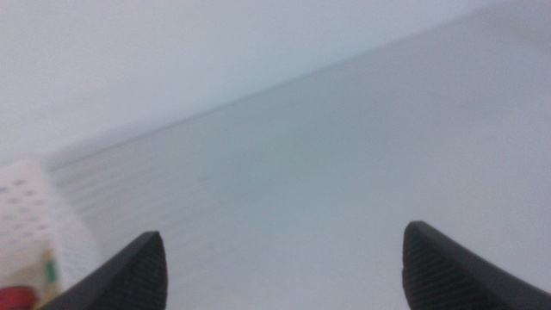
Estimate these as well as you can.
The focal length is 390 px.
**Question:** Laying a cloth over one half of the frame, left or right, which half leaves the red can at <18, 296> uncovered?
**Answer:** right

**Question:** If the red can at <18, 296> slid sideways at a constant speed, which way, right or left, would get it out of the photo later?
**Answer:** right

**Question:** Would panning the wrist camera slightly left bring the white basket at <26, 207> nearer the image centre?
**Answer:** yes

